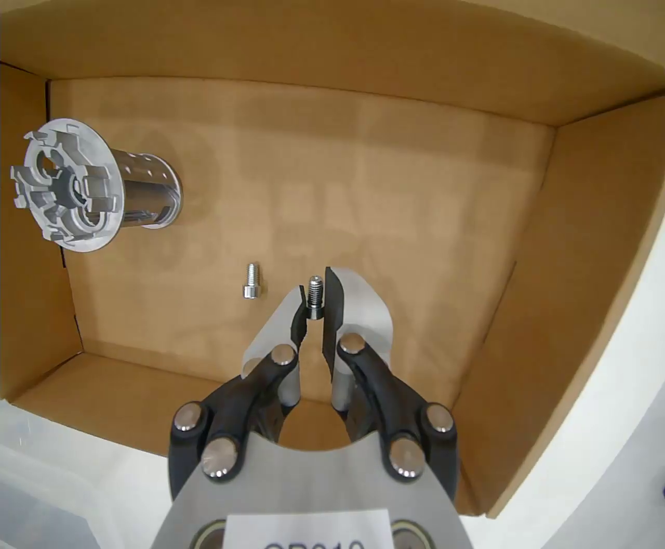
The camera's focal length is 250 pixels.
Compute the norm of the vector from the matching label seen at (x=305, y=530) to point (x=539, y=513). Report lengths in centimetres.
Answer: Roughly 32.1 centimetres.
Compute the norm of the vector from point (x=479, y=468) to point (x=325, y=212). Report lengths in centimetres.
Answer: Roughly 17.3 centimetres.
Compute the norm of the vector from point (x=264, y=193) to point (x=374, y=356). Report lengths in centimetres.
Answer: Roughly 11.2 centimetres.
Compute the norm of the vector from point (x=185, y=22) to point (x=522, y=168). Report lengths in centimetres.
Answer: Roughly 16.6 centimetres.
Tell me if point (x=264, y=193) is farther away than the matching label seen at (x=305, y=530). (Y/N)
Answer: Y
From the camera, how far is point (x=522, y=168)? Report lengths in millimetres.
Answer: Roughly 129 millimetres.
